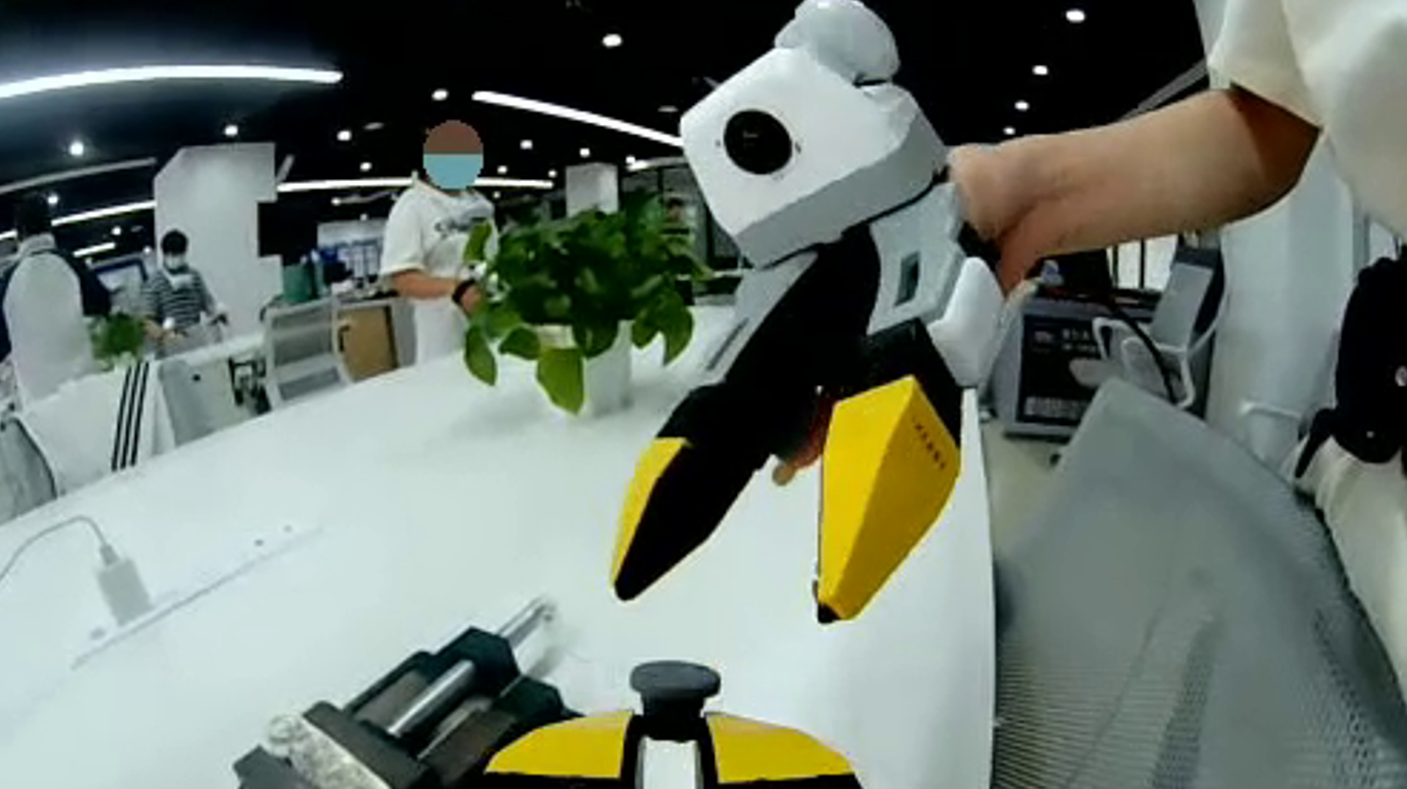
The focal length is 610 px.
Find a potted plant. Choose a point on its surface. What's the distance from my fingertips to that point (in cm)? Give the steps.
Where the fingertips would meet: at (671, 742), depth ~ 11.6 cm
Potted plant: at (593, 284), depth ~ 72.6 cm
Forward = object depth - fingertip depth = 72.6 - 11.6 = 61.0 cm
Right of the fingertips ~ -7.9 cm
Down from the fingertips ~ -27.4 cm
Total distance = sqrt(forward**2 + right**2 + down**2) = sqrt(61.0**2 + (-7.9)**2 + (-27.4)**2) = 67.3 cm
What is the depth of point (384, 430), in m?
0.840
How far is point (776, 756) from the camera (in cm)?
9.1
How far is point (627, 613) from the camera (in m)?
0.383
